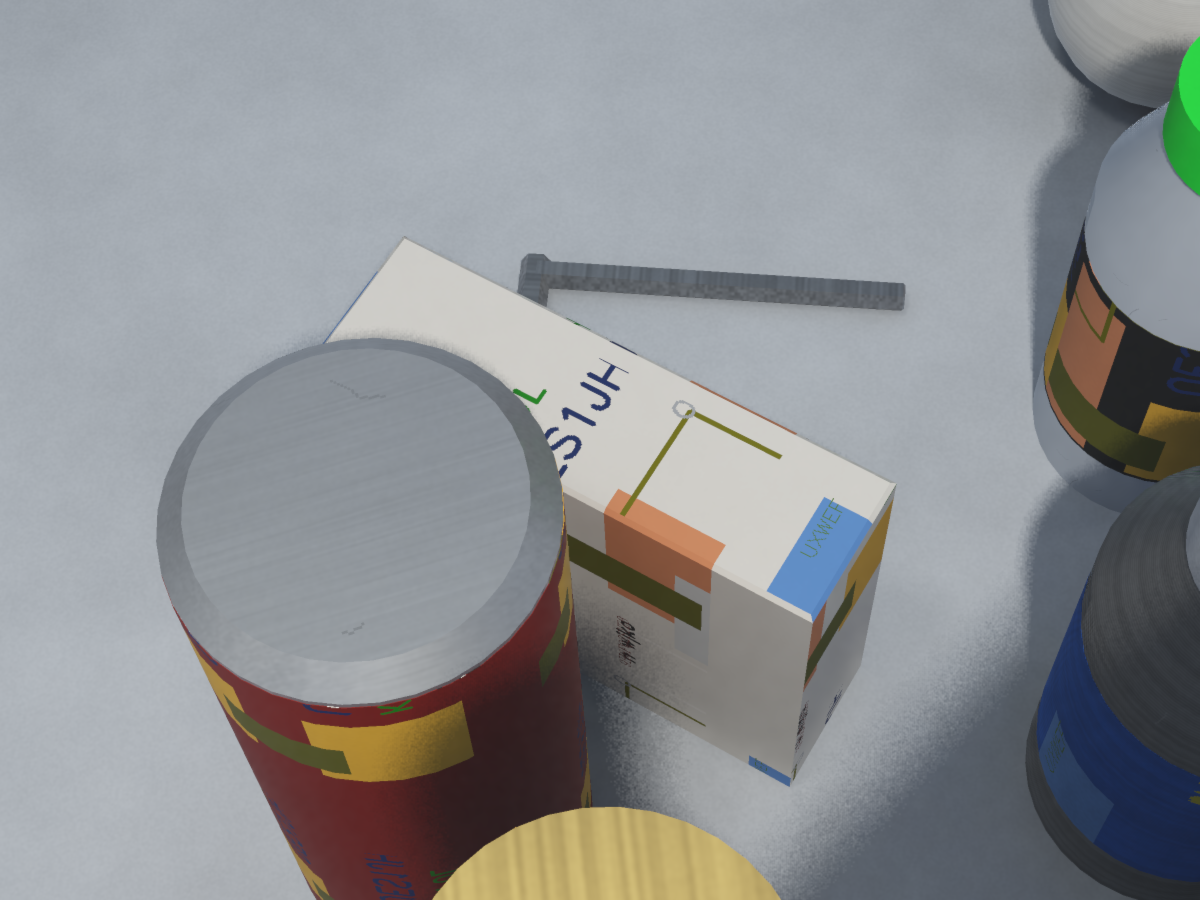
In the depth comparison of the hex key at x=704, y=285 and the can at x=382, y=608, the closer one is the can.
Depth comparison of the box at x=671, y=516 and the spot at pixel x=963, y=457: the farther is the spot at pixel x=963, y=457.
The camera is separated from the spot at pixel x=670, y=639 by 14.9 in.
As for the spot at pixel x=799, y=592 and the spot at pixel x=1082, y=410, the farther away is the spot at pixel x=1082, y=410.
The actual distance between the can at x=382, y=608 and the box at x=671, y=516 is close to 3.1 in.
